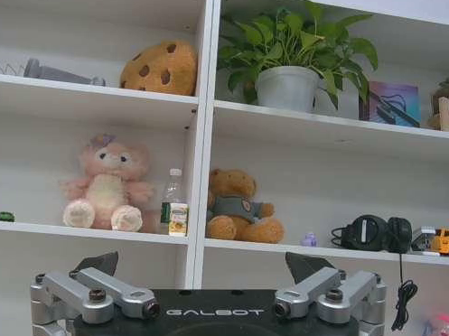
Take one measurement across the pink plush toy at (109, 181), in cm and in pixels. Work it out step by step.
Real size ≈ 19.5 cm
Edge pixels: (77, 179), (151, 185)
Size in pixels = √((151 − 77)² + (185 − 179)²) = 74 px
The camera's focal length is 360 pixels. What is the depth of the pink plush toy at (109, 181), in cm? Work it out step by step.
Distance = focal length × real size / size in pixels = 360 × 19.5 / 74 = 94.9 cm
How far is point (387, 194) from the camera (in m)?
1.18
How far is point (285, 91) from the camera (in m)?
0.94
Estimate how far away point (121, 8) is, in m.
1.07
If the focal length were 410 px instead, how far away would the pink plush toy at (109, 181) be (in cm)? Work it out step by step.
Distance = focal length × real size / size in pixels = 410 × 19.5 / 74 = 108.0 cm
